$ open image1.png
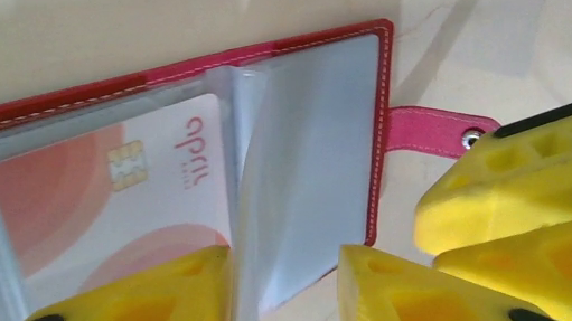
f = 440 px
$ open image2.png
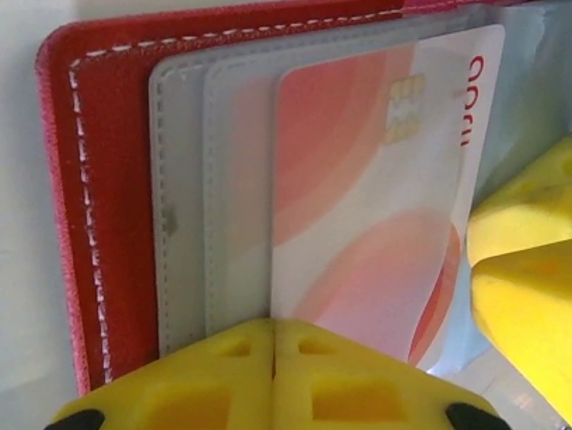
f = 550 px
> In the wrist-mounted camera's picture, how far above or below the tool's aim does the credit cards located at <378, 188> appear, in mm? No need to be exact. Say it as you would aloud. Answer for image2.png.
up: twenty-three millimetres
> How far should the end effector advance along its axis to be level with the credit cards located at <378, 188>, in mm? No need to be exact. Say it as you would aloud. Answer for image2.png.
fifteen millimetres
